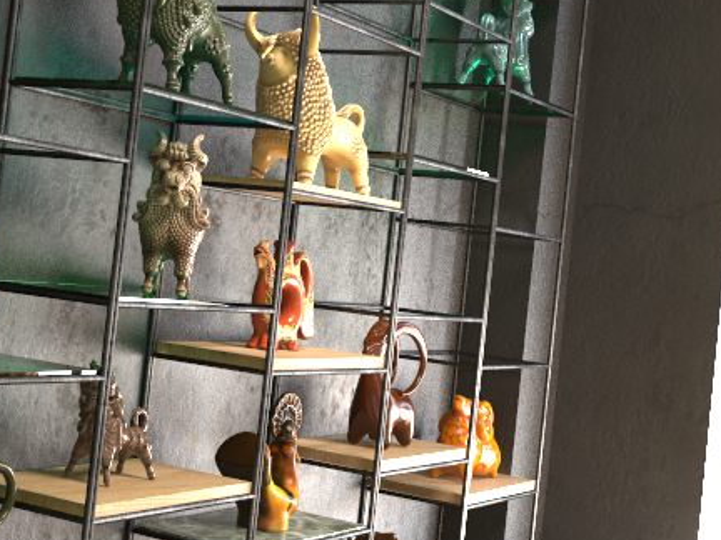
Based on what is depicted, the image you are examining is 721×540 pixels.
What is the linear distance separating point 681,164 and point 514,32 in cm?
87

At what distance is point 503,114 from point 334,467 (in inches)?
38.2

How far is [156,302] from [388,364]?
2.87ft

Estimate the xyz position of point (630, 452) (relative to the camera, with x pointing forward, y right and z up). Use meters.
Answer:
(4.25, 0.75, -0.51)

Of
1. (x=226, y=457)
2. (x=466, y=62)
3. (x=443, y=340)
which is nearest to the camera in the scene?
(x=226, y=457)

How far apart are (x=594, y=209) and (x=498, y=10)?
2.38 ft

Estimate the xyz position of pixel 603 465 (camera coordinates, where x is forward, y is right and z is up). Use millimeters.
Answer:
(4287, 680, -551)

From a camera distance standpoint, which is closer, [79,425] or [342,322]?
[79,425]

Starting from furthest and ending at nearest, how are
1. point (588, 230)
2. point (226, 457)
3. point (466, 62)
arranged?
point (588, 230), point (466, 62), point (226, 457)

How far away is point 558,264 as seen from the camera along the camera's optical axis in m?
4.02

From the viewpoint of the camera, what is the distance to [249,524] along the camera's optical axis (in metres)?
2.69

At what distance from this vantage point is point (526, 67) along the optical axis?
3915 mm

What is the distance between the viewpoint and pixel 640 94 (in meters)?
4.28

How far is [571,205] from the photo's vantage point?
4329mm

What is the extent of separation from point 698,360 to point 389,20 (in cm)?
134

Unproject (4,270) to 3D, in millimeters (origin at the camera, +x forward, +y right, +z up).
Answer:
(2415, -591, -2)

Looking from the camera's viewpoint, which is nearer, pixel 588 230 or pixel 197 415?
pixel 197 415

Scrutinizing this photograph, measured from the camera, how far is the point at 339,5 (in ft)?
11.0

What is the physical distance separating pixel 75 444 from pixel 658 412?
7.16 feet

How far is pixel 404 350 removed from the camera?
385 centimetres

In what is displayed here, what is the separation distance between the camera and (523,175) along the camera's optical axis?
411 cm

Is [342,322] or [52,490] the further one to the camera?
[342,322]

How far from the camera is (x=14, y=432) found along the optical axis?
8.14ft
